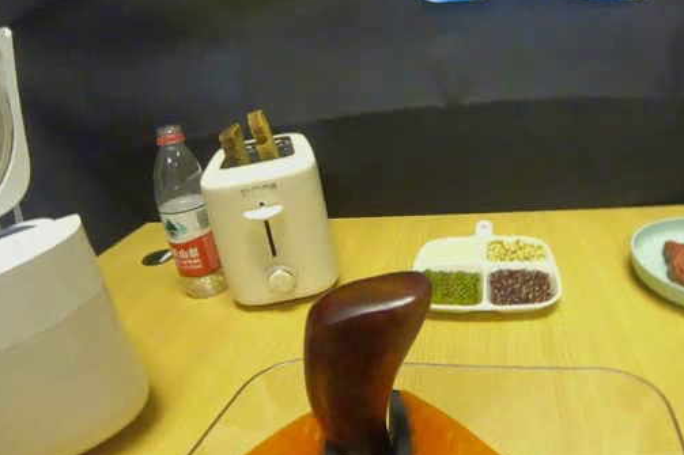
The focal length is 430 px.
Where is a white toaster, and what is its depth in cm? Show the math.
Position in the image: (267, 193)
Edge pixels: (215, 234), (326, 207)
Span in pixels = sqrt((326 - 215)^2 + (234 - 207)^2) = 114 px
Real span ≈ 12.4 cm
Depth = focal length * real span / span in pixels = 430 * 12.4 / 114 = 46.8 cm
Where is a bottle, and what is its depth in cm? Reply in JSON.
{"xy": [176, 162], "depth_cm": 46.3}
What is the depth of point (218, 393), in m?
0.35
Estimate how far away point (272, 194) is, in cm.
43.1
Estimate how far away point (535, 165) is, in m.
0.63
